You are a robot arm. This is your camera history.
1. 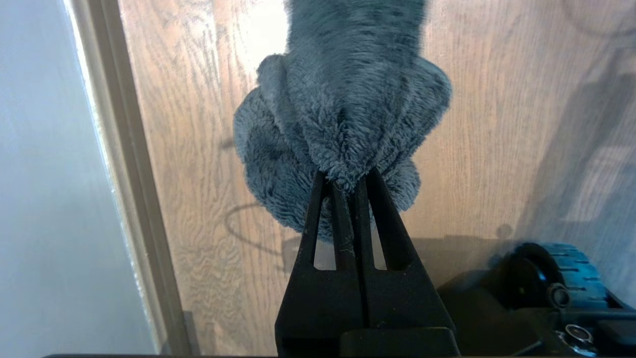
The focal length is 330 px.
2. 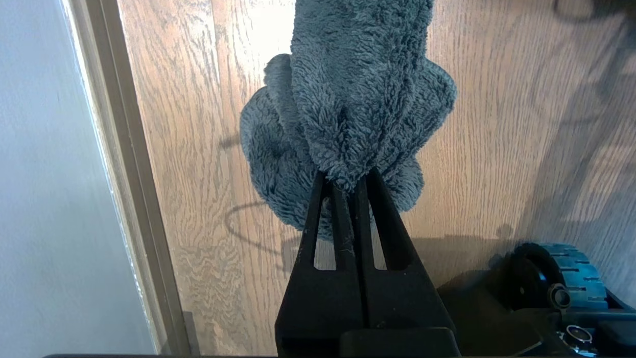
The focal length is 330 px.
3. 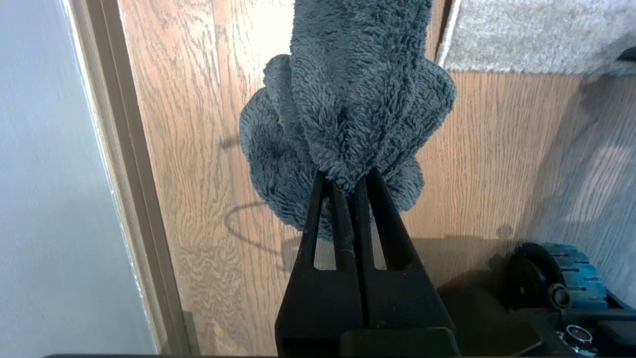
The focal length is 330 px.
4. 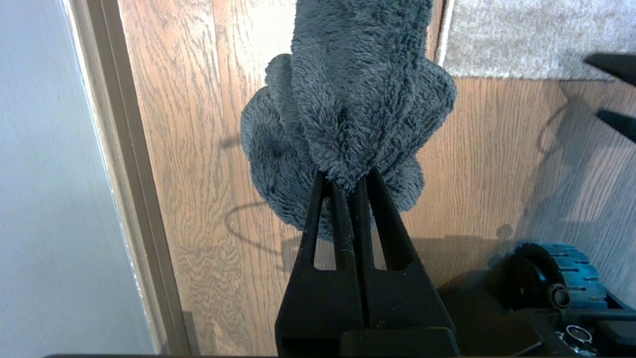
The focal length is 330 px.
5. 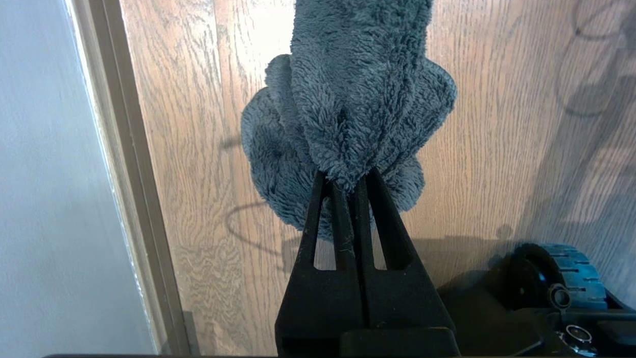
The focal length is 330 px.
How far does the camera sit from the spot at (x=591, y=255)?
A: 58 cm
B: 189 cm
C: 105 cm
A
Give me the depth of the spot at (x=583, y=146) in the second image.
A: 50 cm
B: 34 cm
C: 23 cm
A
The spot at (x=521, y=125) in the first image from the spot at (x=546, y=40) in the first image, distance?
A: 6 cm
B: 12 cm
B
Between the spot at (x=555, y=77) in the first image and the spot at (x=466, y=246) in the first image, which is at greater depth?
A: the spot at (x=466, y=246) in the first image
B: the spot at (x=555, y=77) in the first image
A
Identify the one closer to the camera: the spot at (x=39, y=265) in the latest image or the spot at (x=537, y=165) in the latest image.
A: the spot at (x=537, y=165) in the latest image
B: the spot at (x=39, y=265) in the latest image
B
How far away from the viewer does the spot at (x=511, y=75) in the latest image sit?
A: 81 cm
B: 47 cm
B
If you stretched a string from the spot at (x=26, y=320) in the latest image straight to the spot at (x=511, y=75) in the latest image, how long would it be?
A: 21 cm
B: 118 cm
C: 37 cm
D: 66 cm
D
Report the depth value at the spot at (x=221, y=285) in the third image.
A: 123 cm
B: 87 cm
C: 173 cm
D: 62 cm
D
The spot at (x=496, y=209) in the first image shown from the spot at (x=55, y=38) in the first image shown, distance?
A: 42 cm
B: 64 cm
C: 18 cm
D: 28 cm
B
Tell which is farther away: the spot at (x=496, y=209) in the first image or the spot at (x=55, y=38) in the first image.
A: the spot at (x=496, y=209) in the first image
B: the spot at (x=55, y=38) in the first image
A
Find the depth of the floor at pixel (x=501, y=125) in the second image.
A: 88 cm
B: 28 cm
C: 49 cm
C
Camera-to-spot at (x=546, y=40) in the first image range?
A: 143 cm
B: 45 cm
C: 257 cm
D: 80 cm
B
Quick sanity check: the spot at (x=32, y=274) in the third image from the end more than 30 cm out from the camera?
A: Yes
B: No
A
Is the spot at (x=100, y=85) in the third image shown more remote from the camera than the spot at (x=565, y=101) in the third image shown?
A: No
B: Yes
A
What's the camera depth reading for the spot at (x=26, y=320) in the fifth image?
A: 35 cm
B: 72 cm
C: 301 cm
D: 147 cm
A
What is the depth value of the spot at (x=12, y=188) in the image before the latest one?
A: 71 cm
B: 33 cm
B
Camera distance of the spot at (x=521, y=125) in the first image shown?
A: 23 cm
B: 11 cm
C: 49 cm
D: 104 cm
C
